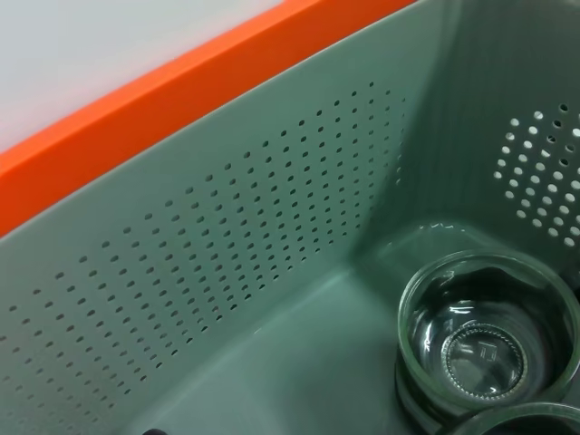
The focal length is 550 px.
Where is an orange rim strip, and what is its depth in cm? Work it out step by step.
Location: (82, 147)
Edge pixels: (173, 60), (204, 115)
Span in pixels = sqrt((204 - 173)^2 + (115 - 60)^2) = 63 px
Actual span: about 2.2 cm
Depth = focal length * actual span / span in pixels = 550 * 2.2 / 63 = 19.2 cm
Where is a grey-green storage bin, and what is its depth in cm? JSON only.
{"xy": [212, 289], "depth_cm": 28.3}
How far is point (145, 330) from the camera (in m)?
0.268
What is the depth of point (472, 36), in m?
0.261
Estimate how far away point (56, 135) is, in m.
0.182
